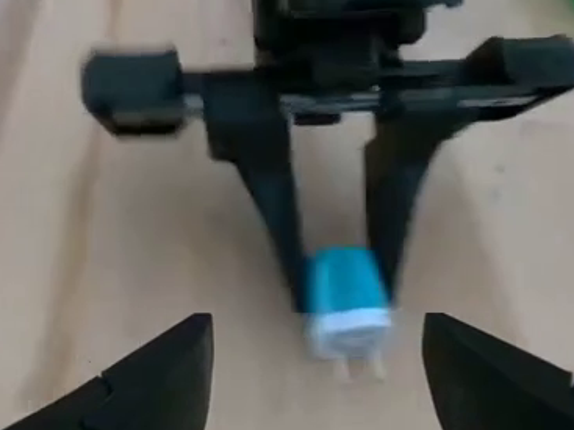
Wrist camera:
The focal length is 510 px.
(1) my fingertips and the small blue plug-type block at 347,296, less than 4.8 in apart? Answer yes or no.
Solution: Yes
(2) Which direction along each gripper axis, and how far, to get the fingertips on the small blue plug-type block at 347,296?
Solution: 0.7 in right, then 1.0 in down, then 2.7 in forward
